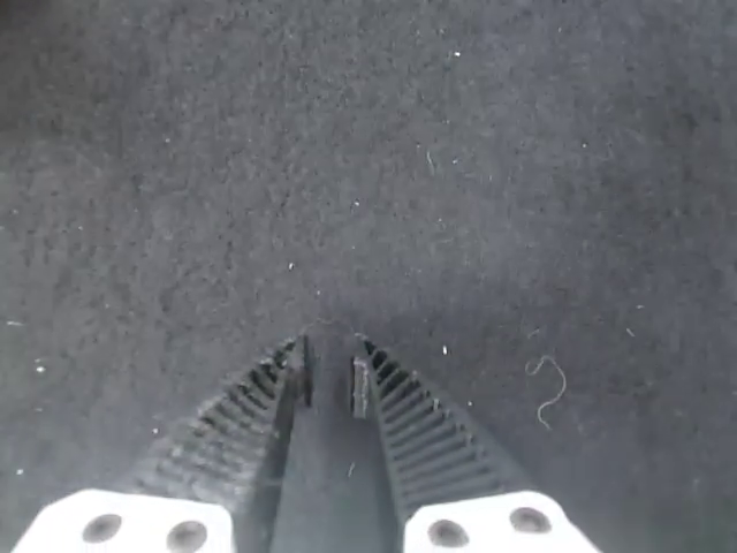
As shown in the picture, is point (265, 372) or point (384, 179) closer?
point (265, 372)

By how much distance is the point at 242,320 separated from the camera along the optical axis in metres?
0.135

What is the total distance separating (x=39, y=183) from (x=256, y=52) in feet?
0.216

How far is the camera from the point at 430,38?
147 mm

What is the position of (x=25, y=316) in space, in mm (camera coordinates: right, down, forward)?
(-84, 11, 131)

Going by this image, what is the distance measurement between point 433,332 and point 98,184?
95mm

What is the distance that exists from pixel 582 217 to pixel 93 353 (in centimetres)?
13.4

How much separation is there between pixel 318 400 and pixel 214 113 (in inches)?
3.17

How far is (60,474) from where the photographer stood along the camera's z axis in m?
0.128

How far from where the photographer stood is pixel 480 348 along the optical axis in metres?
0.139

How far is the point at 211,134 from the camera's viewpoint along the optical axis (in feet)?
0.457

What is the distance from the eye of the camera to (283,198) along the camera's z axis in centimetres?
13.9

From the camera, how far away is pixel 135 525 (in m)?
0.077

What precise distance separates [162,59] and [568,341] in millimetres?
132

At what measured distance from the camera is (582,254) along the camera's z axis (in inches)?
5.69

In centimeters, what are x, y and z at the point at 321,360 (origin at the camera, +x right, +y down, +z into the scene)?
(-1.0, 2.3, 13.6)

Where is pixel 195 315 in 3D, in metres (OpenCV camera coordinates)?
(-0.043, 0.011, 0.134)

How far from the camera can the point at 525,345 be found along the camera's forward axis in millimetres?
141

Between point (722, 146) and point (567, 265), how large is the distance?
5.8cm
